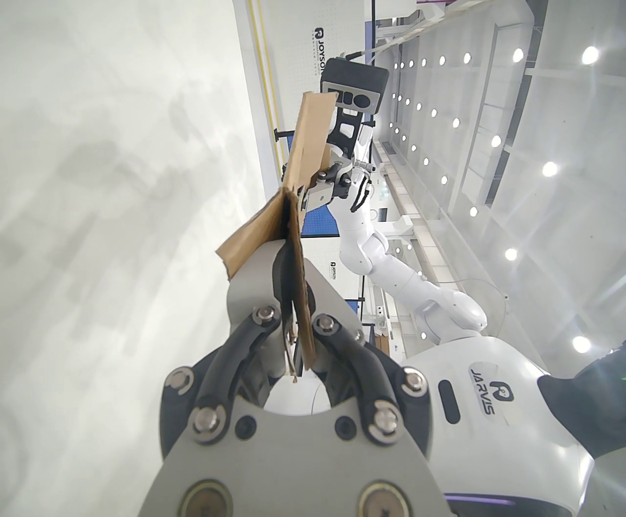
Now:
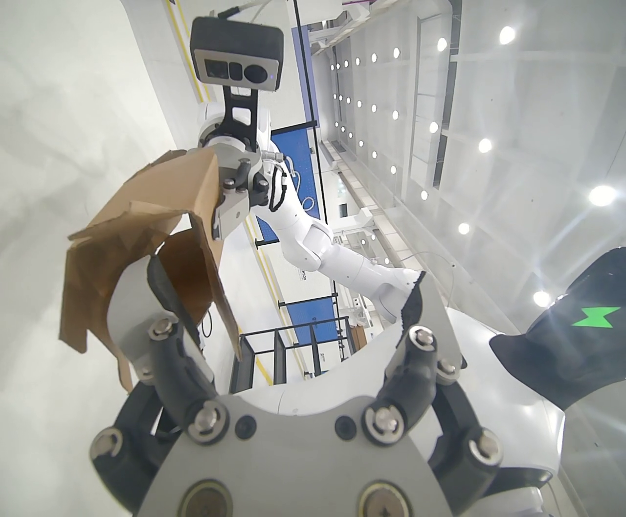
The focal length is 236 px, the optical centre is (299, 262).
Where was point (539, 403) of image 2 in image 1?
[574, 447]
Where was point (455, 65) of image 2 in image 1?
[529, 79]
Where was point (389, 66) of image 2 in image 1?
[456, 71]
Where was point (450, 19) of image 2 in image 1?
[531, 30]
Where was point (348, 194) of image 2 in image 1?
[391, 198]
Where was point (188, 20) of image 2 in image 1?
[262, 7]
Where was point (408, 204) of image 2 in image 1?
[454, 219]
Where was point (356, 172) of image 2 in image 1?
[403, 177]
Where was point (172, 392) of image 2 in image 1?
on the gripper
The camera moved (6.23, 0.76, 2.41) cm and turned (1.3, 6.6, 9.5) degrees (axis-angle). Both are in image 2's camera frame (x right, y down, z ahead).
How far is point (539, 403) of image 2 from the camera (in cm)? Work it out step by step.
In image 1: (574, 447)
Lens distortion: too large to triangulate
Depth by eye ≈ 31.1 cm
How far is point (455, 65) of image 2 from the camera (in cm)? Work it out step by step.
In image 1: (529, 79)
Lens distortion: too large to triangulate
Depth by eye ≈ 355.1 cm
